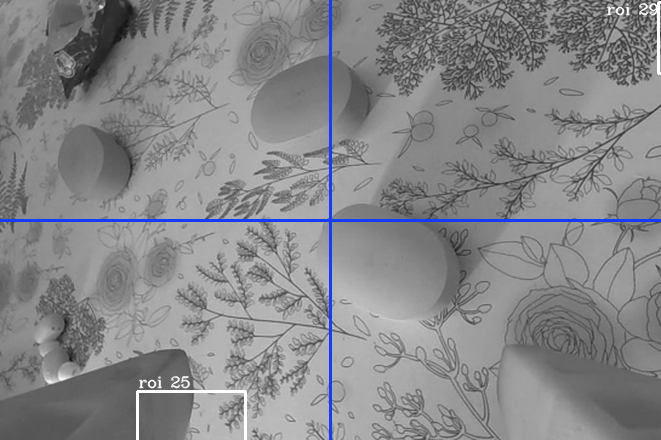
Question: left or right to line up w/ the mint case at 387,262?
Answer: Right.

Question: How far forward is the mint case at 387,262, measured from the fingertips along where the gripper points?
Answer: 85 mm.

